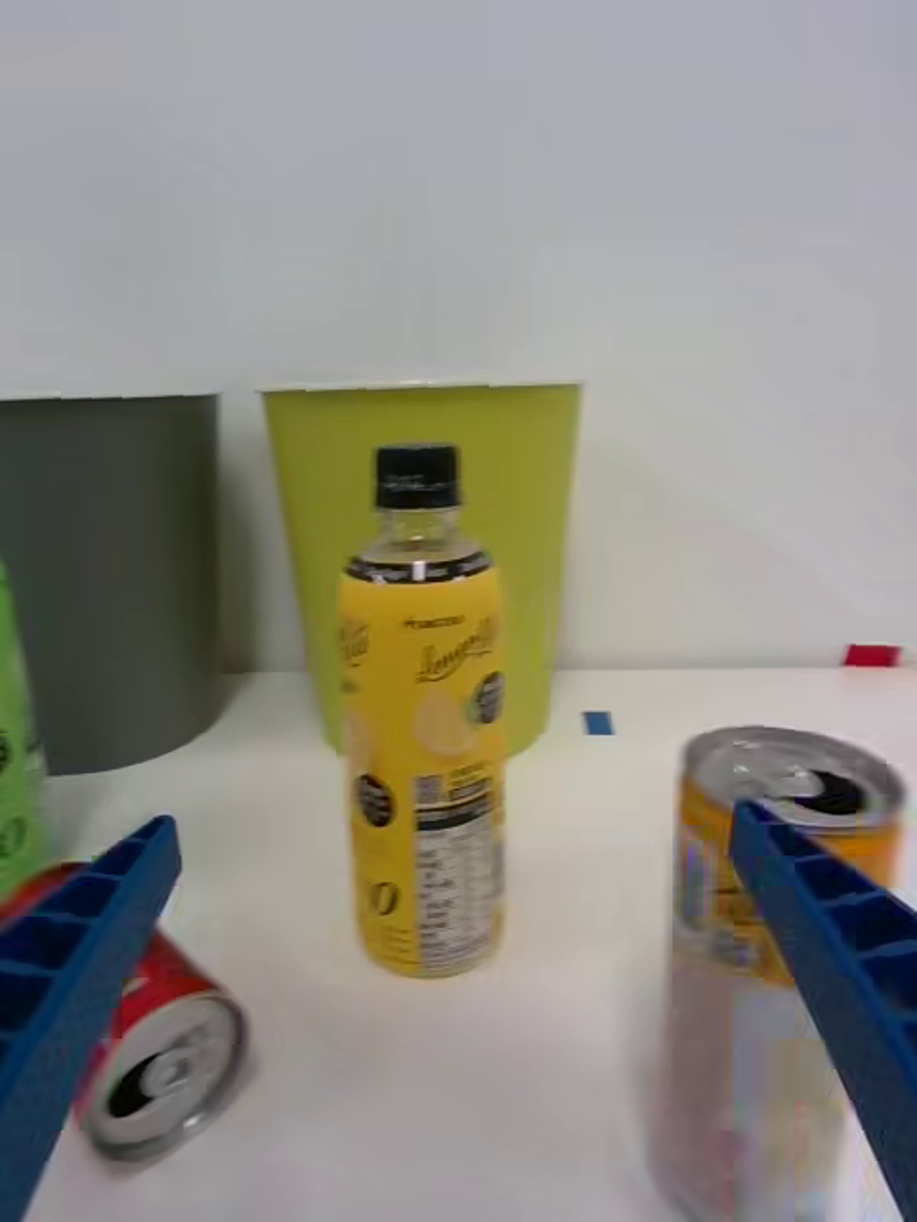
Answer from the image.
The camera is 22.8 centimeters above the table.
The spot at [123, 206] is 35.5 centimeters above the table.
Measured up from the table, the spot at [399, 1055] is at 0.0 centimeters.
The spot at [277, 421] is 21.1 centimeters above the table.
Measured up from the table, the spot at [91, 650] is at 8.2 centimeters.
